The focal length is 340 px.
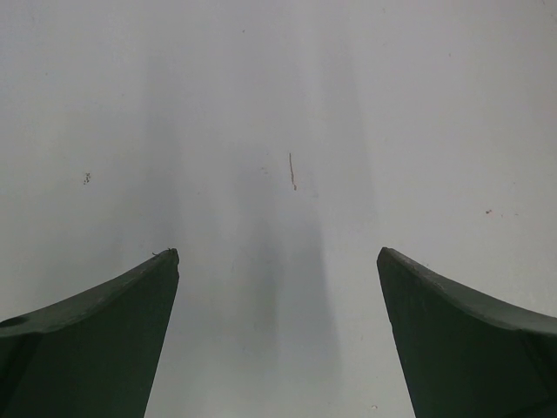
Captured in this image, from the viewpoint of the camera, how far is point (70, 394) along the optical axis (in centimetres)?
7.4

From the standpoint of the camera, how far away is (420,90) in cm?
22.9

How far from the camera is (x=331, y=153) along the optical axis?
0.734 ft

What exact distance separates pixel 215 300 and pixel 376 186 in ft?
0.402

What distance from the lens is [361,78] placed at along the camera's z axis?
0.773ft

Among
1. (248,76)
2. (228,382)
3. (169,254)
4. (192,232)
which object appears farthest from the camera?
(248,76)

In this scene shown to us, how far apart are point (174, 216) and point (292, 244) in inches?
3.15

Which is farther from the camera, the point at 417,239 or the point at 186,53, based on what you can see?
the point at 186,53

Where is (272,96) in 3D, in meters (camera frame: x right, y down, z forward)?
(-0.006, -0.081, 0.238)

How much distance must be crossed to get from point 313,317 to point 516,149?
0.166 meters

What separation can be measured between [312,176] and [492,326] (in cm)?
16.1

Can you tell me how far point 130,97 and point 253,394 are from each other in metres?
0.219

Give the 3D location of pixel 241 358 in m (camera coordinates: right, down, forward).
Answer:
(-0.023, 0.085, 0.198)

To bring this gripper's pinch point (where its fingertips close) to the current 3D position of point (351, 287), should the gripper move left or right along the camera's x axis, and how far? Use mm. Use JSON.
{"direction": "right", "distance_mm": 43}

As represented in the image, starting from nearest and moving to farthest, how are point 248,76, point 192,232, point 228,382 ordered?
point 228,382 → point 192,232 → point 248,76

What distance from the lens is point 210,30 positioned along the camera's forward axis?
0.844 feet

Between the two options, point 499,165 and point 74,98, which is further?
point 74,98

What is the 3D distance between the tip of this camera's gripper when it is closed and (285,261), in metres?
0.061

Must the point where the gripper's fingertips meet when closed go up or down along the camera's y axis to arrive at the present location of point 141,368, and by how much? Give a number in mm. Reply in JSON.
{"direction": "down", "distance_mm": 33}

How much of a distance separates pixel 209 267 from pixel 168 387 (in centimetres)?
7.3

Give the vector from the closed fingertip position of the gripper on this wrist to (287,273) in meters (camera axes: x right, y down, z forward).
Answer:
(0.006, 0.019, 0.058)

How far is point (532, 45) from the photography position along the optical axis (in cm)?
23.0

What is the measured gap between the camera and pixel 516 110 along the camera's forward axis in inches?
8.66

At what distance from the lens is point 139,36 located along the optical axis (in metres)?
0.262

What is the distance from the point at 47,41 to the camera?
0.881 ft

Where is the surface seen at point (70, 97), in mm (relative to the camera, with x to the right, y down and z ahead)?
(-158, -86, 254)

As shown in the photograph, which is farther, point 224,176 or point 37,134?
point 37,134
